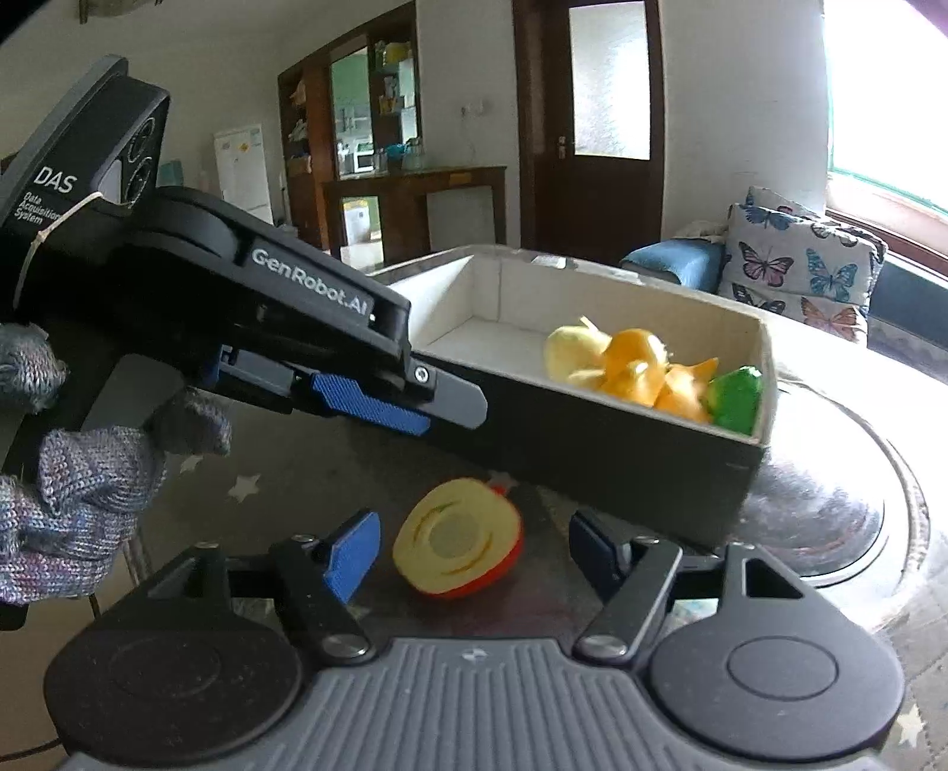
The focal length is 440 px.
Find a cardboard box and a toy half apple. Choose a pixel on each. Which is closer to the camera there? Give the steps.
Cardboard box: pixel (485, 314), depth: about 43.2 cm
Toy half apple: pixel (462, 537), depth: about 18.4 cm
Comparison: 18.4 < 43.2
Closer: toy half apple
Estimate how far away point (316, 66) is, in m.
2.942
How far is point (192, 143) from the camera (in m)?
2.928
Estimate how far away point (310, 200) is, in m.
3.723
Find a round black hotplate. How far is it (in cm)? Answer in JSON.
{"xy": [814, 504], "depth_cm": 21.7}
